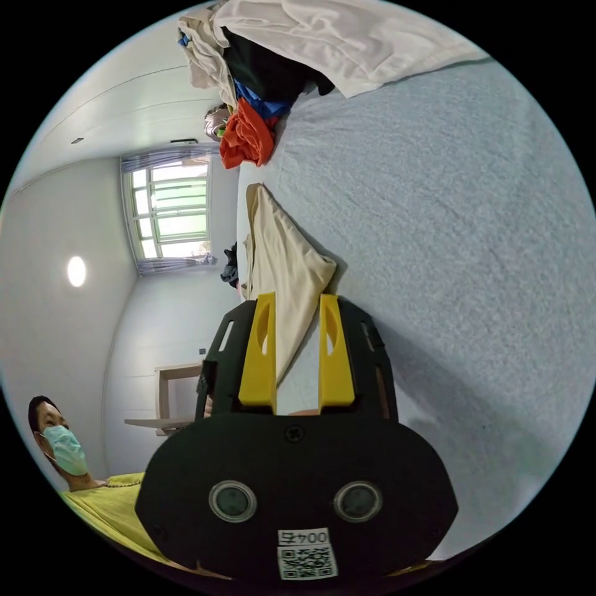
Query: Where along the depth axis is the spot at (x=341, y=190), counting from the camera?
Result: 161 millimetres
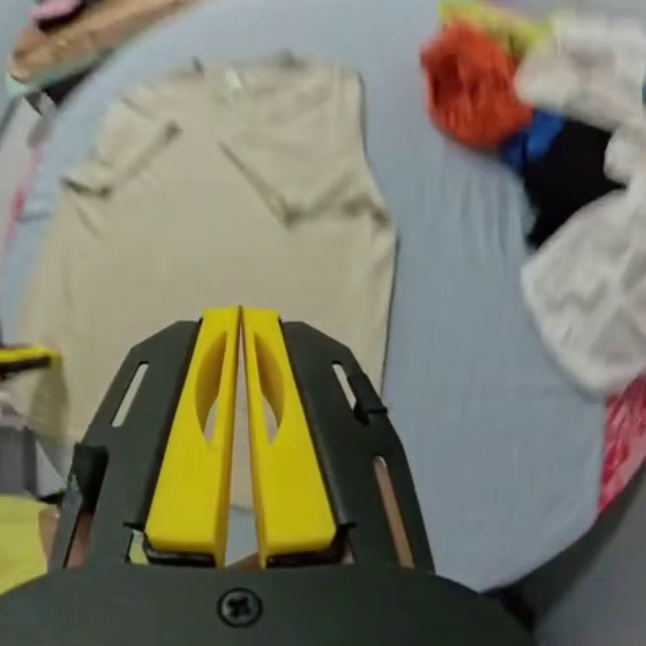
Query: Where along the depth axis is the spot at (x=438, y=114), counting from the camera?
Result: 676 millimetres
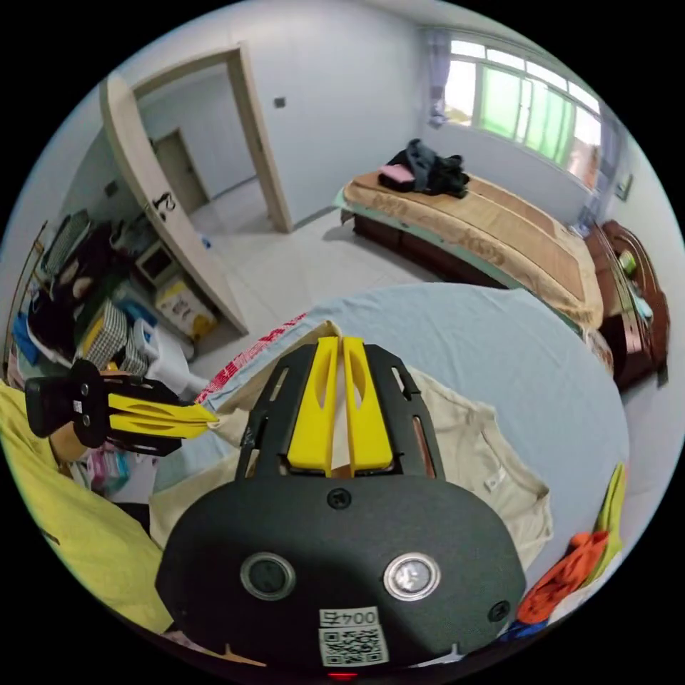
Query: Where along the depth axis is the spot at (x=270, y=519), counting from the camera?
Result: 39 millimetres
